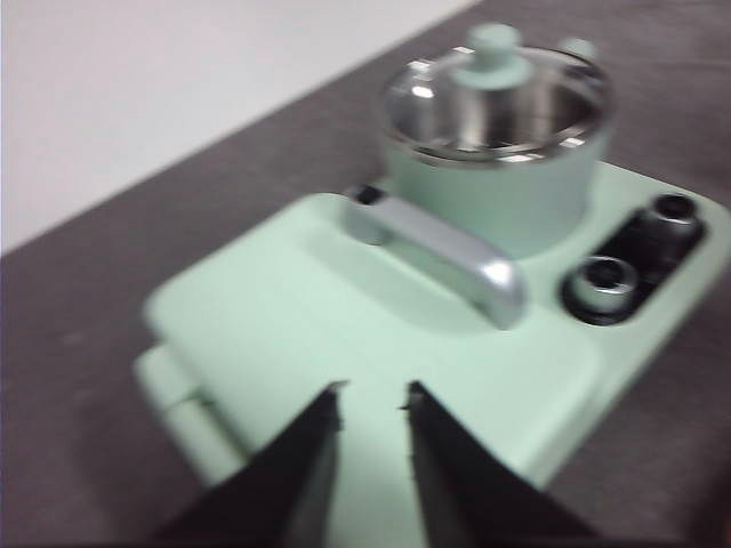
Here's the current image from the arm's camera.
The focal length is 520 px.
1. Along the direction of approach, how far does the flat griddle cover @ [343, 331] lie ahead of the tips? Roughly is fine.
~17 cm
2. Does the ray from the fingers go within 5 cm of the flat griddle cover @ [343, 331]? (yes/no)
no
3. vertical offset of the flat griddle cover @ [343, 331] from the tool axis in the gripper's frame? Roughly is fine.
down by 7 cm
